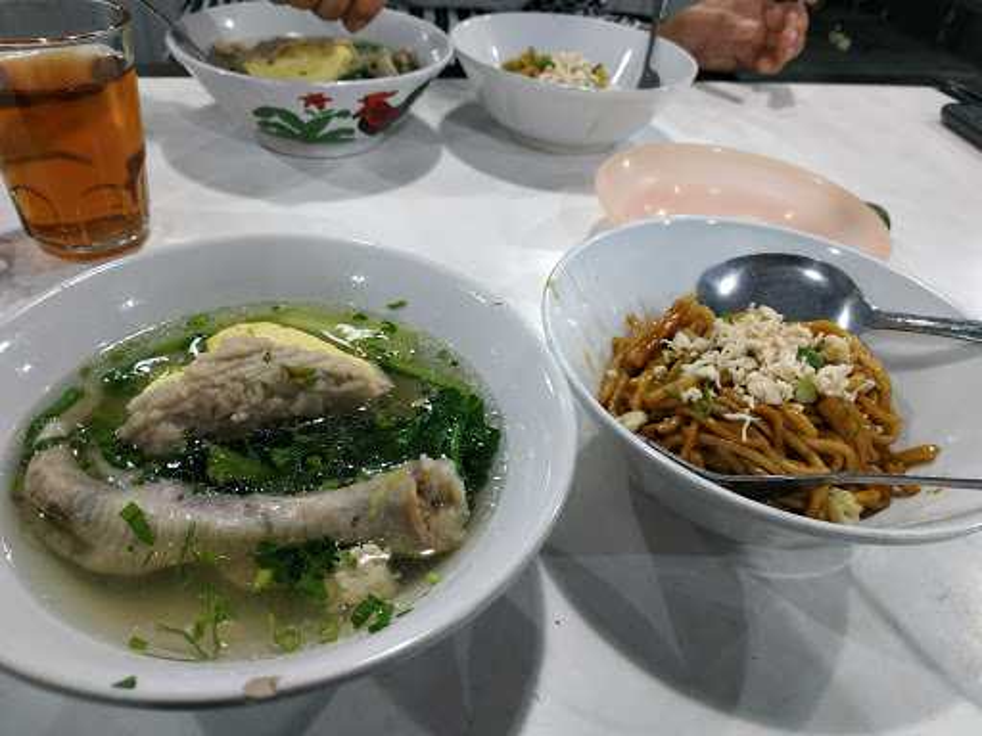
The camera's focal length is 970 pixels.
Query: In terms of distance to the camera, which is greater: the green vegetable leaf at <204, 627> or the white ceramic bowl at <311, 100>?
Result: The white ceramic bowl, it's more distant.
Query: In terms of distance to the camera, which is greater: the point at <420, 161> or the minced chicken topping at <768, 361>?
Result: The point at <420, 161>, it's more distant.
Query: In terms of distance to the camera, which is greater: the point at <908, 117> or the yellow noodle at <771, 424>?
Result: The point at <908, 117>, it's more distant.
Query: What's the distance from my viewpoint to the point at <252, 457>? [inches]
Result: Roughly 12.9 inches from the viewpoint.
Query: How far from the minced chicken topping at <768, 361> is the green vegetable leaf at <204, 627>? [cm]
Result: The distance is about 21.8 centimetres.
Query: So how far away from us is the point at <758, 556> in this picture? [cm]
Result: Around 34.0 centimetres.
